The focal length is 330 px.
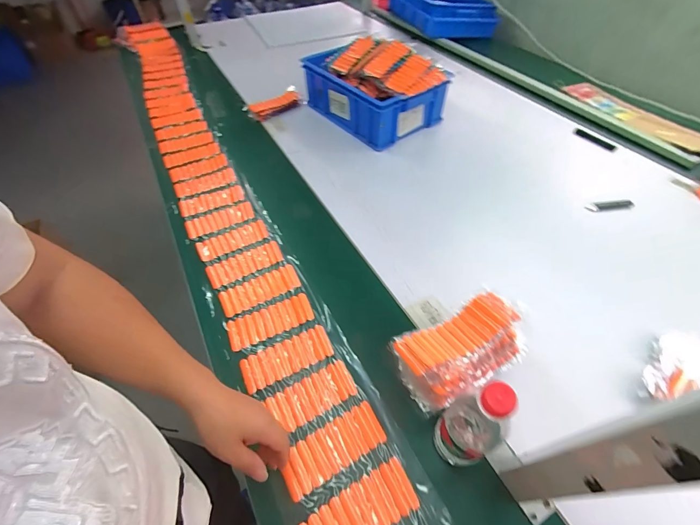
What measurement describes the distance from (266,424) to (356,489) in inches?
6.78

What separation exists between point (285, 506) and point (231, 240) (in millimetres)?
521

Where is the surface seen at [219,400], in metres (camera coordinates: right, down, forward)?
(-0.148, 0.156, 0.373)

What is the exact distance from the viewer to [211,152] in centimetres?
96.8

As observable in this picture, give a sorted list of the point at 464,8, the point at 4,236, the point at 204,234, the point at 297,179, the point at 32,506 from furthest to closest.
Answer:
the point at 464,8 → the point at 297,179 → the point at 204,234 → the point at 4,236 → the point at 32,506

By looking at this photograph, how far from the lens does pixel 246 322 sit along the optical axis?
619 mm

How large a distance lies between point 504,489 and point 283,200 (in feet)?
2.389

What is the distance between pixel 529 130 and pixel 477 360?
3.127ft

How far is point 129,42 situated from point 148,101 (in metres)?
0.638

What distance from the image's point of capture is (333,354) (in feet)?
1.867

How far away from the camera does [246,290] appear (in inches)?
26.28

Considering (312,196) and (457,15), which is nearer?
(312,196)

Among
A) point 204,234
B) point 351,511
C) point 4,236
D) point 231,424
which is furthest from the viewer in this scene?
point 204,234

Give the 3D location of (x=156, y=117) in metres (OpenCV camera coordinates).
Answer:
(-0.658, -0.493, 1.115)

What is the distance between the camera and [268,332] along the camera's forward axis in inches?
23.84

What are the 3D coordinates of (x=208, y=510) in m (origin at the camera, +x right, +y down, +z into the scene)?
(-0.156, 0.274, 0.367)

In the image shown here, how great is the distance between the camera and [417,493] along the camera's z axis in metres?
0.450

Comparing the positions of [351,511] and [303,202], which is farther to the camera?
[303,202]

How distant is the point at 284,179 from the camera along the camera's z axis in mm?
879

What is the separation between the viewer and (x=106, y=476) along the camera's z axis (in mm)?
233

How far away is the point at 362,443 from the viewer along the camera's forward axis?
1.595 ft

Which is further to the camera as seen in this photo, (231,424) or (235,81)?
(235,81)
